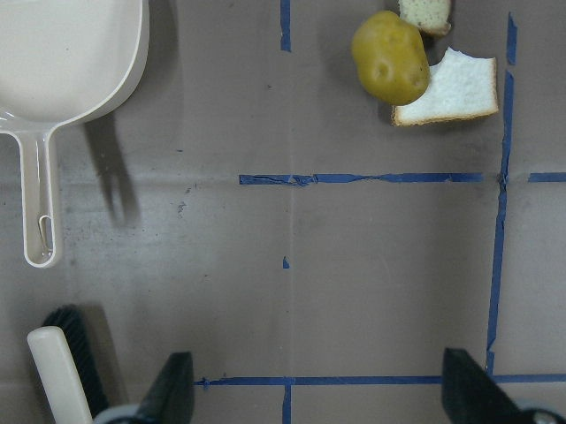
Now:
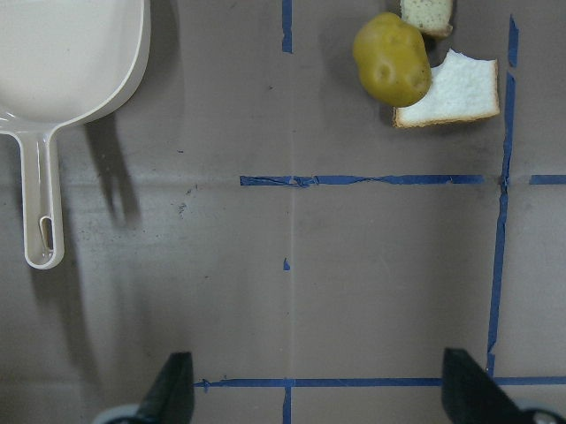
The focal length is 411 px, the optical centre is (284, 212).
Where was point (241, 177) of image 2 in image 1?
[241, 176]
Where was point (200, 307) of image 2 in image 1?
[199, 306]
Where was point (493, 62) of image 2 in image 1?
[492, 60]
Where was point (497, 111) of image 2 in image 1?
[496, 109]
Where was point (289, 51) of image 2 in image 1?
[288, 50]
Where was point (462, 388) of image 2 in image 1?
on the gripper
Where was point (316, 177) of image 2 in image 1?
[315, 176]
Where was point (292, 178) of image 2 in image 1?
[291, 177]
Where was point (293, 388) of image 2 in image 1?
[292, 386]
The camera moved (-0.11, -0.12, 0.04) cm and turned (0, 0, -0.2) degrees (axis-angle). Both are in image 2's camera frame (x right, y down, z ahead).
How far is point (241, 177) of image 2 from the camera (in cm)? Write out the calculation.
Match in image 1: (241, 176)
Lens distortion: small
Without the rotation = (241, 176) rotated by (0, 0, 0.2) degrees = (241, 176)
Disparity in y = 176 − 177 = -1 px, too small to triangulate
Depth by eye ≈ 44.8 cm
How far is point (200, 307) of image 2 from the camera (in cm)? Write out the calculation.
Match in image 1: (199, 306)
Lens distortion: small
Without the rotation = (199, 306) rotated by (0, 0, 0.2) degrees = (199, 306)
Disparity in x = 199 − 200 = -1 px, too small to triangulate
Depth by eye ≈ 47.1 cm
